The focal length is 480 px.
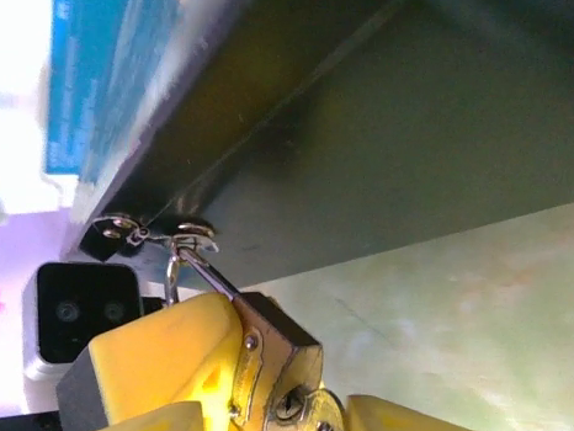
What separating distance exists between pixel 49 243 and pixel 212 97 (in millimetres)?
765

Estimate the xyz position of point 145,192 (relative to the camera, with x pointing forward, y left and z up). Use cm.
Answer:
(12.2, 3.6, 0.6)

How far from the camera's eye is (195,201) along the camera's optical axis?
12.7 cm

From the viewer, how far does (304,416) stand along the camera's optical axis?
0.342ft

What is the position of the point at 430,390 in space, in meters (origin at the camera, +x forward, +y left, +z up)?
(0.192, -0.057, -0.070)

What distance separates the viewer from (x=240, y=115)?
87 mm

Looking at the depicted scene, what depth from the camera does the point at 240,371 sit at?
106 mm

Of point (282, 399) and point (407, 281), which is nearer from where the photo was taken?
point (282, 399)

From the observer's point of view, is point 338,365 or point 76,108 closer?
point 338,365

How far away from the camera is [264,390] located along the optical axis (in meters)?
0.100

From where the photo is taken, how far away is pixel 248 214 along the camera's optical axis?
0.136 metres

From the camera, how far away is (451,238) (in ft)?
0.604

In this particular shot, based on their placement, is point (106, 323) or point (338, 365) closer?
point (106, 323)

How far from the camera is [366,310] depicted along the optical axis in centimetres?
22.5

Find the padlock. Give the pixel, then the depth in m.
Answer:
(275,371), 0.098 m

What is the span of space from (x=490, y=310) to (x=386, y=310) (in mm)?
54

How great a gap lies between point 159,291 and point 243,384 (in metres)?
0.120

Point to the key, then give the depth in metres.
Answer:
(320,426), 0.103 metres

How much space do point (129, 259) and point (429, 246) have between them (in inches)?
4.67
